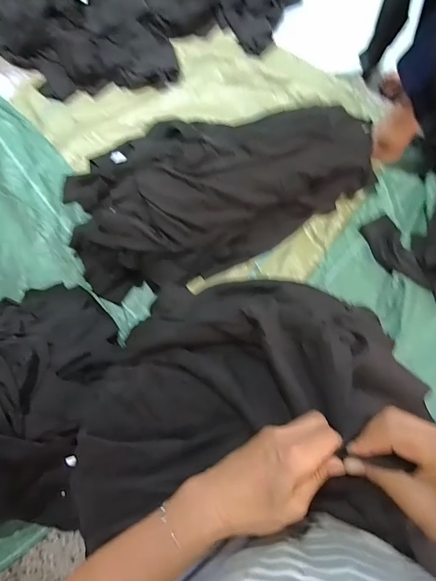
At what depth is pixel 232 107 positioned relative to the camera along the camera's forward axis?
3.326 feet

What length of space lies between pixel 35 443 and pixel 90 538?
1.024 feet

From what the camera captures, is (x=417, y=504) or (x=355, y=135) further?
(x=355, y=135)

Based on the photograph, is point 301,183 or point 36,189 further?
point 36,189

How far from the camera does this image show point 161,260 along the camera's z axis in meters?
0.872

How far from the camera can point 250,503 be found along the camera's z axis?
28.9 cm

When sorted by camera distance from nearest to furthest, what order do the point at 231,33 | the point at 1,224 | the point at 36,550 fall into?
the point at 36,550 < the point at 1,224 < the point at 231,33

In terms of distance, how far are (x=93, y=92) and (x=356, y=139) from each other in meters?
0.746

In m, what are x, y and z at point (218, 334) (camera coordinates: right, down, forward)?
(0.001, 0.050, 0.423)

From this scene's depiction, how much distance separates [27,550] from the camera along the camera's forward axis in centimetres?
77.4

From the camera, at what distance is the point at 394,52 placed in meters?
0.905

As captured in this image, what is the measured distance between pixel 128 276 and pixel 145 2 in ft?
2.544

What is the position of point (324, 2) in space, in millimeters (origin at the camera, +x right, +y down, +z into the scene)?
(301, -812, 1047)

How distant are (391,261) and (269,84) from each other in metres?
0.577

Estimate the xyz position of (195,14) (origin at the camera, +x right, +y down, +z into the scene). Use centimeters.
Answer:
(-6.6, -79.4, 106.6)

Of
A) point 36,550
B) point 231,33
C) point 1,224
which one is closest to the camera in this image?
point 36,550

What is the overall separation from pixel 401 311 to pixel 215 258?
0.441m

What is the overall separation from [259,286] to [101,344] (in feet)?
1.518

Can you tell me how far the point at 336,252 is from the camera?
0.906m

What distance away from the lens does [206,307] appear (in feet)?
1.606

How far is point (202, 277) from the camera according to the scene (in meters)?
0.908

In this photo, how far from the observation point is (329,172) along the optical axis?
34.43 inches

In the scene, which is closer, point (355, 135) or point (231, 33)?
point (355, 135)
